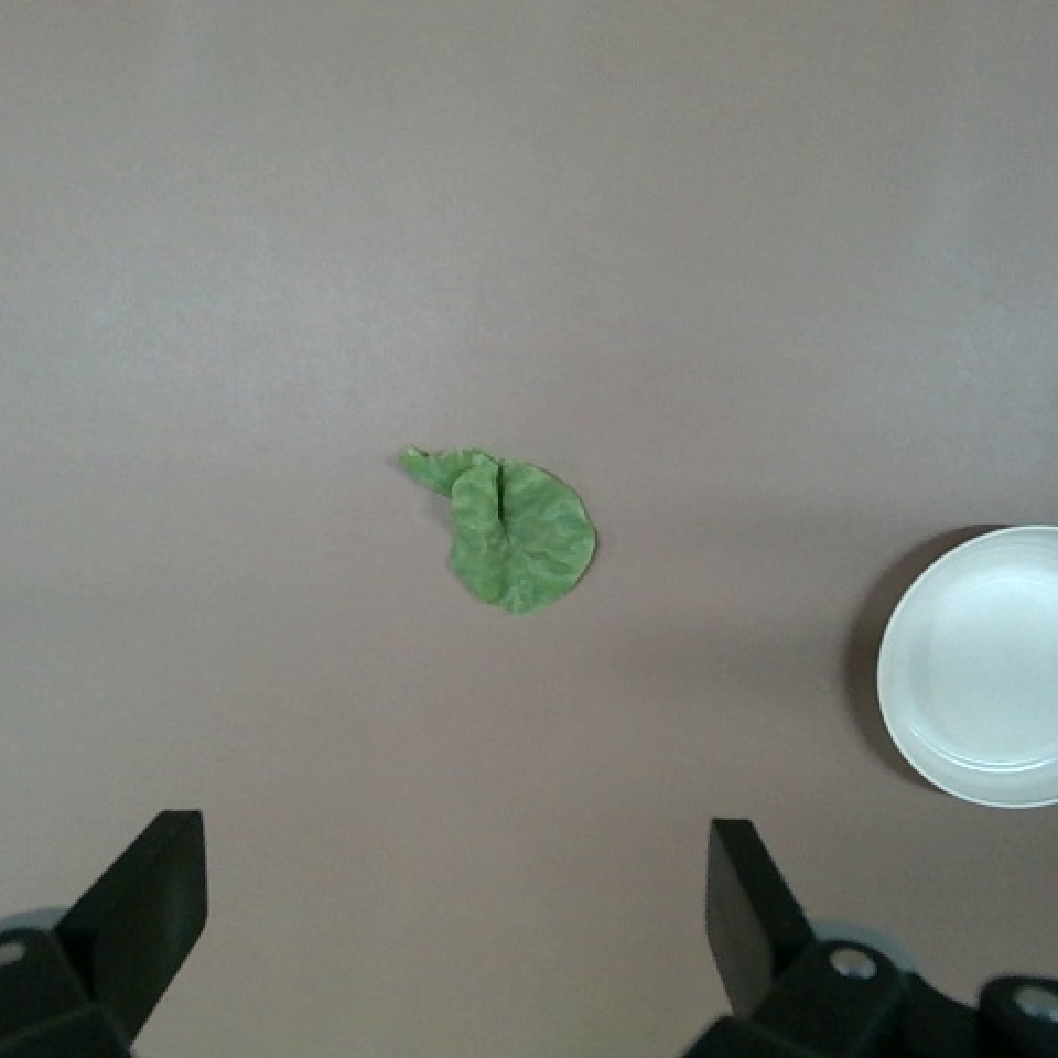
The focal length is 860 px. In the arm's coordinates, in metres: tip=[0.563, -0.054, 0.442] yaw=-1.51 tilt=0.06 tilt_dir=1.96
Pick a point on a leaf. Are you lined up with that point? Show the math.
Leaf: pixel (527, 538)
Where the gripper would land: (531, 560)
Offset right in the picture ≈ -0.002 m
Offset up in the picture ≈ 0.015 m
Picture right, in the arm's axes = (cos(yaw), sin(yaw)) = (cos(-1.51), sin(-1.51)) = (0.061, -0.998)
Picture up, in the arm's axes = (-sin(yaw), cos(yaw)) = (0.998, 0.061)
Move = offset right × picture right + offset up × picture up = -0.002 × (0.061, -0.998) + 0.015 × (0.998, 0.061) = (0.015, 0.003) m
Target = tip + move = (0.563, -0.054) + (0.015, 0.003) = (0.578, -0.051) m
Length of the move = √(0.015² + 0.003²) = 0.015 m
Lined up (within 0.02 m)? 0.015 < 0.02, so yes
